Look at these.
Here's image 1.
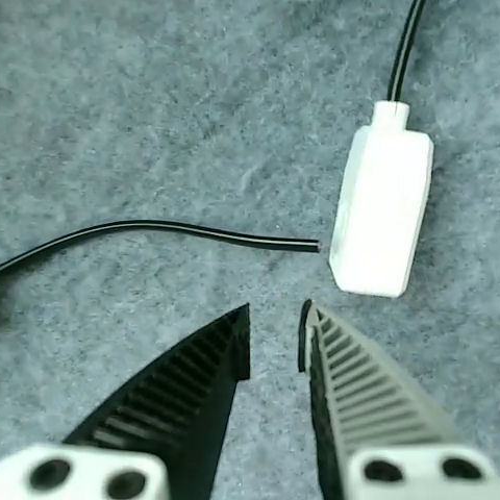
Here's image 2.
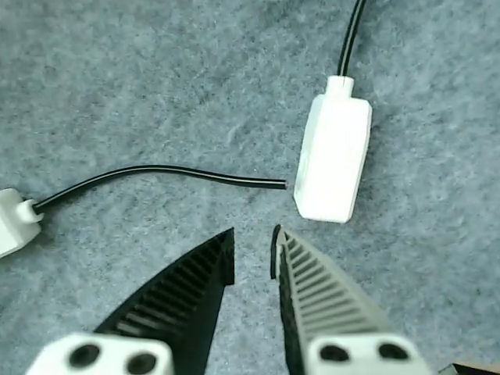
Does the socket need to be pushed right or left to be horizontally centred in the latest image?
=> left
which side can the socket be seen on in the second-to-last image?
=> right
